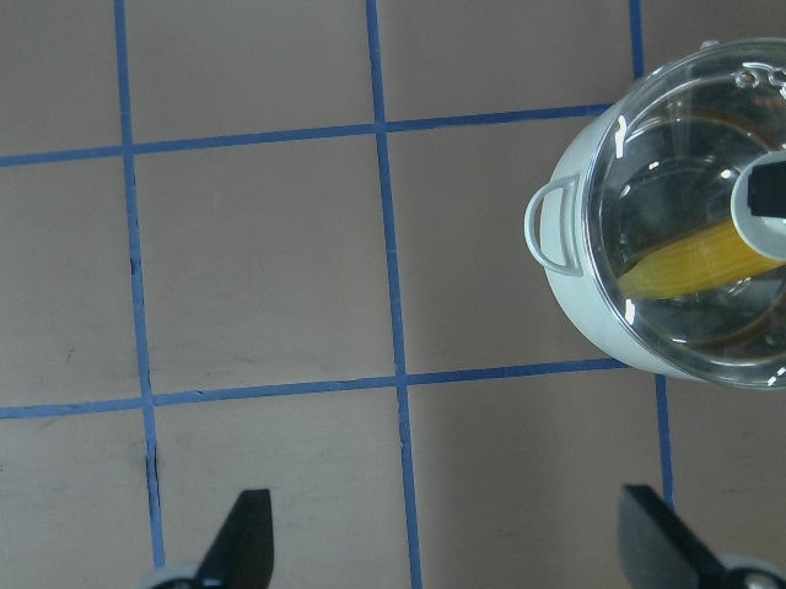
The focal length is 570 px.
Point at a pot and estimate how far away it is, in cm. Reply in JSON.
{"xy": [566, 296], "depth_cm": 46.4}
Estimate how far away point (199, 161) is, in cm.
53.4
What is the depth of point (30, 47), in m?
0.537
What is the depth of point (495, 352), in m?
0.528
